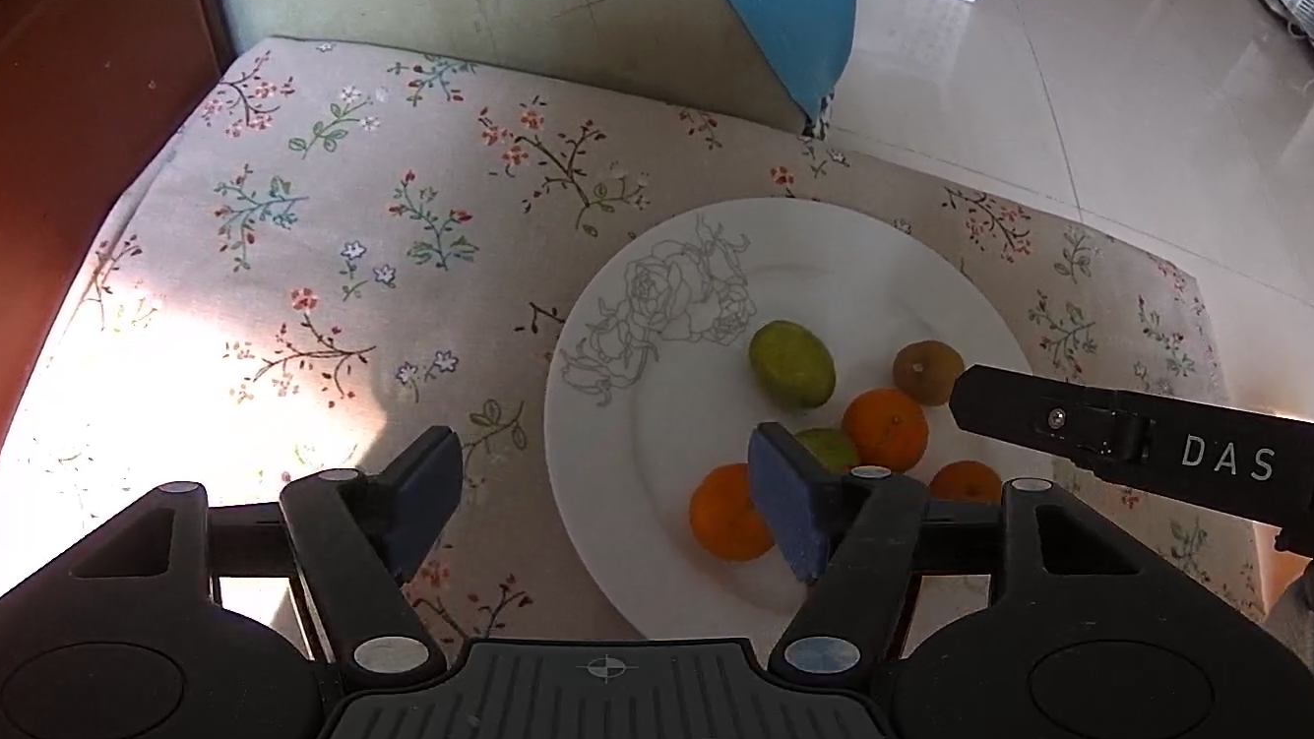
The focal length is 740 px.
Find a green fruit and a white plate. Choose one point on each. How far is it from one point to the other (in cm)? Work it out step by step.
Green fruit: pixel (790, 363), depth ≈ 25.8 cm
White plate: pixel (654, 399), depth ≈ 26.8 cm
Offset in the image plane ≈ 5.1 cm
Depth offset = 26.8 - 25.8 = 1.0 cm
Total distance = sqrt(offset in the image plane^2 + depth offset^2) = sqrt(5.1^2 + 1.0^2) = 5.2 cm
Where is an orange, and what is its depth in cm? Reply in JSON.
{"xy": [724, 523], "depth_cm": 22.4}
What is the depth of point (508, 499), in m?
0.245
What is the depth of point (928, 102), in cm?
96.5
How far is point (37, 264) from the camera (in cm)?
24.1
